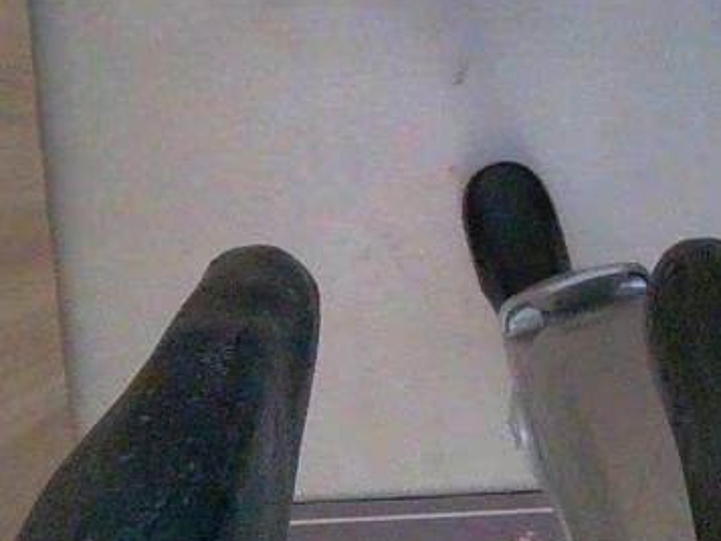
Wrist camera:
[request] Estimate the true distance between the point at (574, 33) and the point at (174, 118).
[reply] 30.6 centimetres.
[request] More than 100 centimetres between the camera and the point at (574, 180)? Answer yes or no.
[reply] No.
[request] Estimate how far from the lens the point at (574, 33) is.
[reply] 58.3 centimetres.
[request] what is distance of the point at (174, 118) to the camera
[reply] 62.7 centimetres.
